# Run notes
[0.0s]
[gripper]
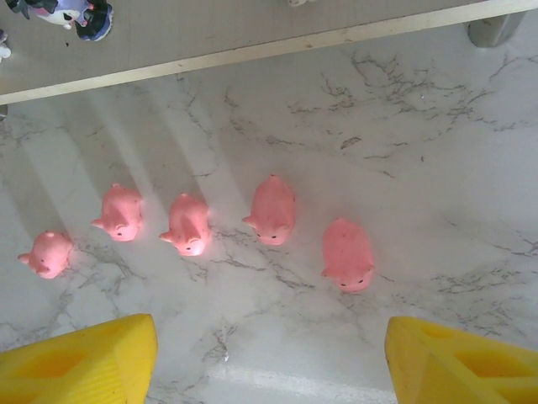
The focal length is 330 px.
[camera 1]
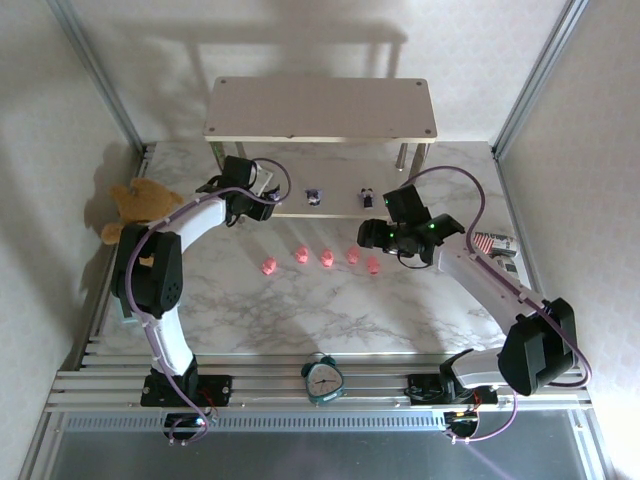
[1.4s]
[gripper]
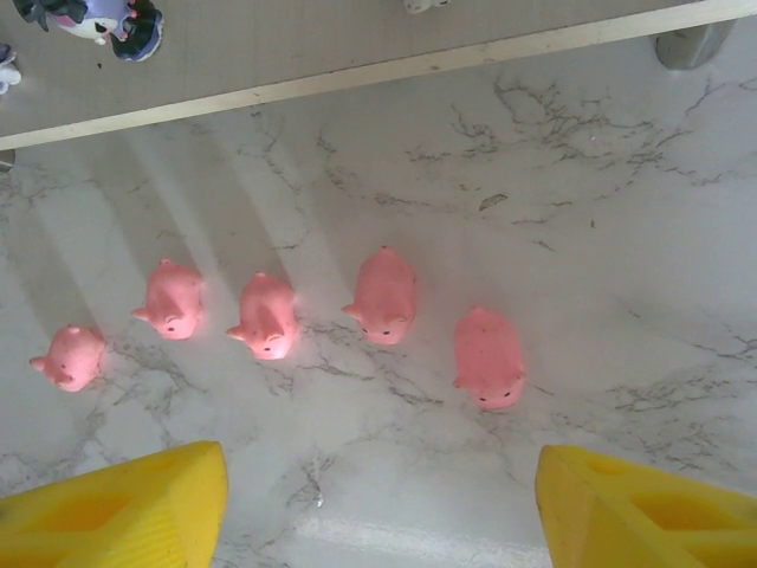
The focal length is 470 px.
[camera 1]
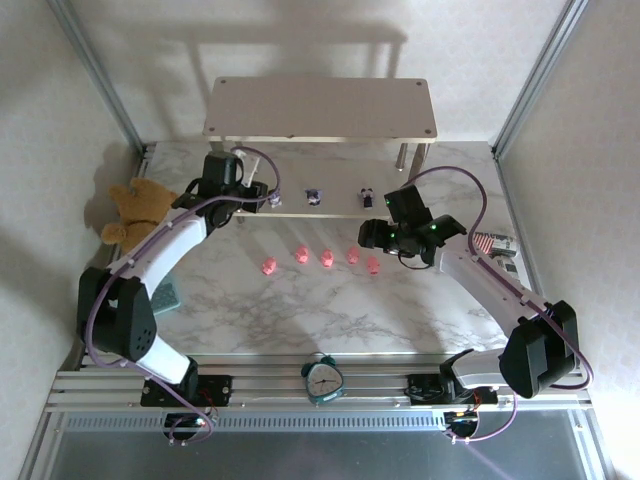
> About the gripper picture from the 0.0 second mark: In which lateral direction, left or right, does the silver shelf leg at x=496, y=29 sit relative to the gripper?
With the gripper as reference, the silver shelf leg at x=496, y=29 sits to the right.
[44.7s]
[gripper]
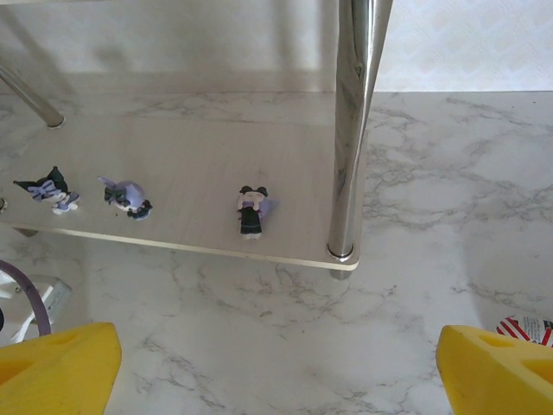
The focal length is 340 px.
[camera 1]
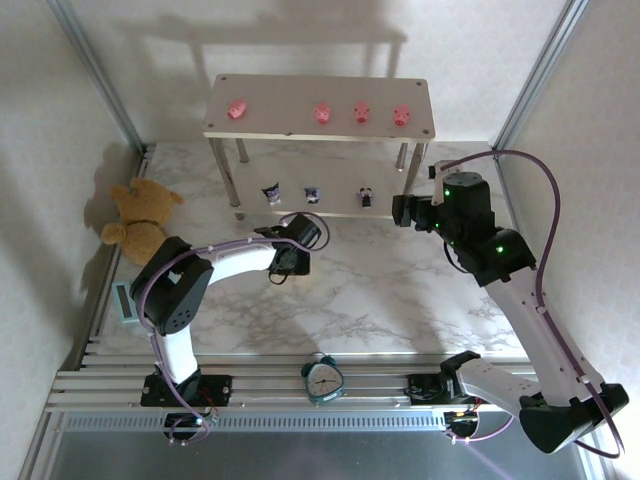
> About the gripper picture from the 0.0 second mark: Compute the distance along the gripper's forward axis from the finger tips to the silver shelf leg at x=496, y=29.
The approach-axis offset between the TCP and the silver shelf leg at x=496, y=29 is 15.2 cm.
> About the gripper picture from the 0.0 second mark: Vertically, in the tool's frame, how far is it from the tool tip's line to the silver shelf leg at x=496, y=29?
In the end effector frame, the vertical misalignment between the approach axis and the silver shelf leg at x=496, y=29 is 8.5 cm up.
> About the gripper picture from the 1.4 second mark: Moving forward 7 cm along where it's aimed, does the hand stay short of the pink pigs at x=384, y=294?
yes
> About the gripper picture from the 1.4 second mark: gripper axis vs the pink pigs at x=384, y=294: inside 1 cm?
no
